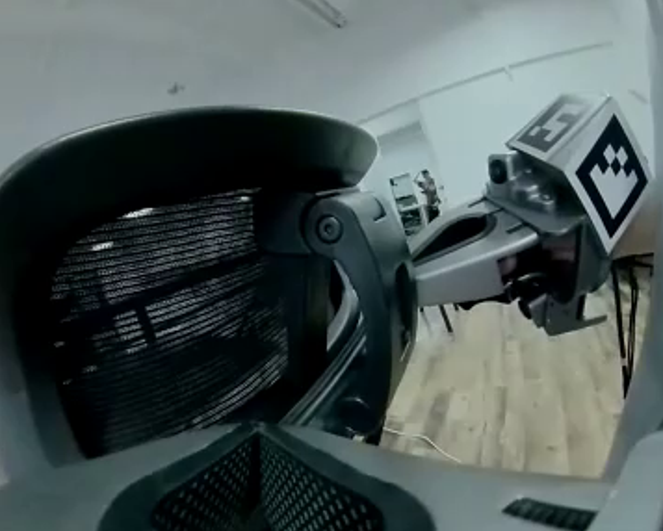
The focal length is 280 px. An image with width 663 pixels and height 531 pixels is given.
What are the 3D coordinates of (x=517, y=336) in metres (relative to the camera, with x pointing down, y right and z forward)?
(0.488, 1.355, 1.891)

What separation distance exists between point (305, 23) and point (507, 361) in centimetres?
384.6

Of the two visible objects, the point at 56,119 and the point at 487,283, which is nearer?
the point at 487,283

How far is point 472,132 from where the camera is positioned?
289.8 cm

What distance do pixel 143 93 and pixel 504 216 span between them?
3.738 metres

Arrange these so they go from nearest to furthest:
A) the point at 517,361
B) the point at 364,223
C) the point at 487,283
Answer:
1. the point at 364,223
2. the point at 487,283
3. the point at 517,361

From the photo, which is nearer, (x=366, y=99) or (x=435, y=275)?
(x=435, y=275)

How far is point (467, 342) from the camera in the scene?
2.001m

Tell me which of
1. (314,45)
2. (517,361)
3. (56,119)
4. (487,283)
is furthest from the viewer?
(314,45)

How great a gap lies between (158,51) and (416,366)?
12.044 feet

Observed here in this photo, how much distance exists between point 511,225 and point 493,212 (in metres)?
0.030

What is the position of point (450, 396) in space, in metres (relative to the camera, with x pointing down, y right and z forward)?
(0.721, 0.695, 1.490)

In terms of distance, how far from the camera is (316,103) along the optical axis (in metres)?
3.288

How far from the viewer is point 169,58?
2.267 m

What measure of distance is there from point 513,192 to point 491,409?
5.053ft

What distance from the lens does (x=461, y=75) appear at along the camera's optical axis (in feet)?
9.083

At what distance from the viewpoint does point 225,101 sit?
10.937 ft

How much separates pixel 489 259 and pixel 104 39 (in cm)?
327.7

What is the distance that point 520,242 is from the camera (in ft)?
0.506

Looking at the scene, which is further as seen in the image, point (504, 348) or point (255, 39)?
point (255, 39)

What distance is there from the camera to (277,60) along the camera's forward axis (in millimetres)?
3163

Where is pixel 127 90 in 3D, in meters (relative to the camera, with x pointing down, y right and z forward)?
(-2.028, -2.138, 2.293)

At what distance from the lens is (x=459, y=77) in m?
2.780
